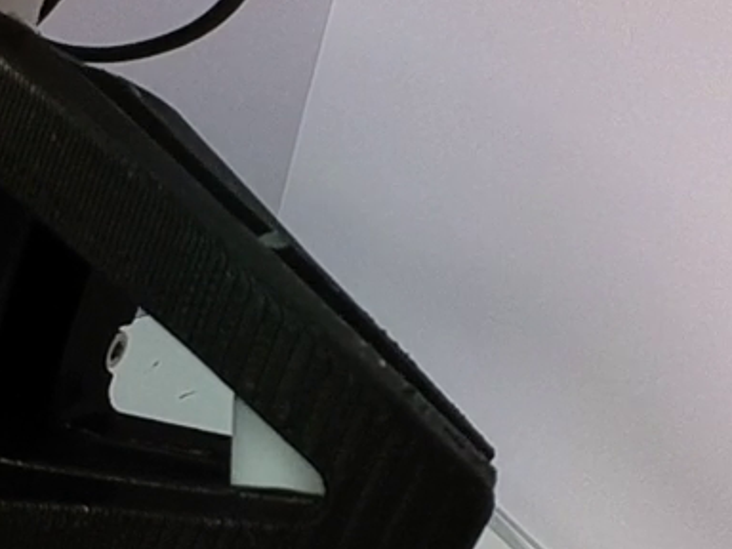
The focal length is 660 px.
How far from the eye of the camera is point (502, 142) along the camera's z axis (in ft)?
2.229

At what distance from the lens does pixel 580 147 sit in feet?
2.034

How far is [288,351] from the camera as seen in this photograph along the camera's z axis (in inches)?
2.27

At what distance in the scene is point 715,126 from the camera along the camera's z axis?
20.58 inches

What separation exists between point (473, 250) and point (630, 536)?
1.170ft

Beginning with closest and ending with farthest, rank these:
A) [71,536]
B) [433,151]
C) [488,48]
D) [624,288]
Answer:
[71,536] → [624,288] → [488,48] → [433,151]

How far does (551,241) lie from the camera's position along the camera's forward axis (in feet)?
2.159

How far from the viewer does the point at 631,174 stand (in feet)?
1.929

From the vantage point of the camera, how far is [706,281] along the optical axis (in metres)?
0.550

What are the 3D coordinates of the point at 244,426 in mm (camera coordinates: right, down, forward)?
(-12, 16, 66)

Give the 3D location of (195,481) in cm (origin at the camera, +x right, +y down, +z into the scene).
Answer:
(-1.8, 2.2, 6.7)

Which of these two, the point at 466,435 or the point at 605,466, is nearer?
the point at 466,435

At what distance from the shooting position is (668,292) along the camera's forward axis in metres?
0.577

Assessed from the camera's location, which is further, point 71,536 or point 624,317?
point 624,317

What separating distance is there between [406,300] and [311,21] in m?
0.372

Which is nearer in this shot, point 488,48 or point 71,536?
point 71,536

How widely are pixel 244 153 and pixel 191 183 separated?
2.642 ft

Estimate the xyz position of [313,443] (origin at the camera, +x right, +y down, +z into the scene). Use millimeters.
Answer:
(-5, 16, 59)

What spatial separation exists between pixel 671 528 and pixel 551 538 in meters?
0.152

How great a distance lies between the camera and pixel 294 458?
6.4 centimetres

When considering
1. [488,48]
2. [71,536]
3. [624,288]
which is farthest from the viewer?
[488,48]

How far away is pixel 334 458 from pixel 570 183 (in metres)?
0.619

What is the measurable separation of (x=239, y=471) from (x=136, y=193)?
3.2 cm
